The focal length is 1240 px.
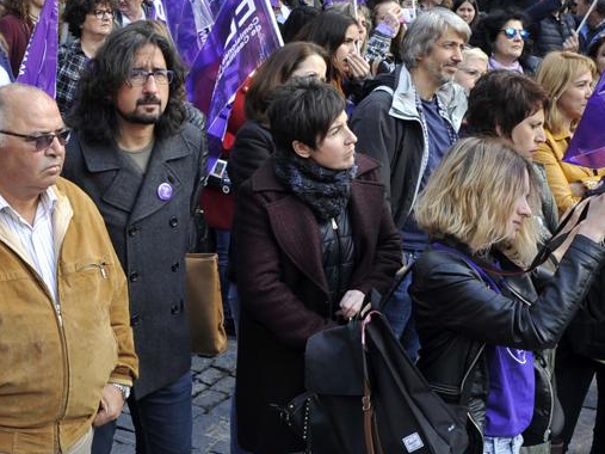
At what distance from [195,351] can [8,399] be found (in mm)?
1092

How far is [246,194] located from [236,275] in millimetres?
282

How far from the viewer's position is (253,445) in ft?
14.1

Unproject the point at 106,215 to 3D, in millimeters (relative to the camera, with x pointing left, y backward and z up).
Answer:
(650, -4062, 38)

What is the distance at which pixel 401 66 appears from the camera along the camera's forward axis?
18.2 feet

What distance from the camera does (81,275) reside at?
352cm

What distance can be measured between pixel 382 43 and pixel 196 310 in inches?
171

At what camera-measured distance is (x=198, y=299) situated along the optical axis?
4362 millimetres

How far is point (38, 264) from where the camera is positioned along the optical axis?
341cm

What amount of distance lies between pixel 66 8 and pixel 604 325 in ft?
9.85

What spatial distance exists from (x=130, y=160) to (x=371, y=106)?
4.87 feet

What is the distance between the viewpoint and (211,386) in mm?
6643

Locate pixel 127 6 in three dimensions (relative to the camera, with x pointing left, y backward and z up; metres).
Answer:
(1.11, -7.75, 1.40)

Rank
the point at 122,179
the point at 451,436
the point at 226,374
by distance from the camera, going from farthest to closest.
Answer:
the point at 226,374
the point at 122,179
the point at 451,436

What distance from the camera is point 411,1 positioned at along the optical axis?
1027 centimetres

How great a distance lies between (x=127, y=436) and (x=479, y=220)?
9.53 ft

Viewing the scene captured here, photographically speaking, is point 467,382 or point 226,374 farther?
point 226,374

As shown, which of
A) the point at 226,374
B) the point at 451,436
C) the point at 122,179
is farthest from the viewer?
the point at 226,374

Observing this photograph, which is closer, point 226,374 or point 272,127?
point 272,127

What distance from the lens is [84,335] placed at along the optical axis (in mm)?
3492

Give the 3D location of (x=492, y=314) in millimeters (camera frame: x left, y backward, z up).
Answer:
(-504, -3384, -235)

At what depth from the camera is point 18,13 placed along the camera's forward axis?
737 centimetres
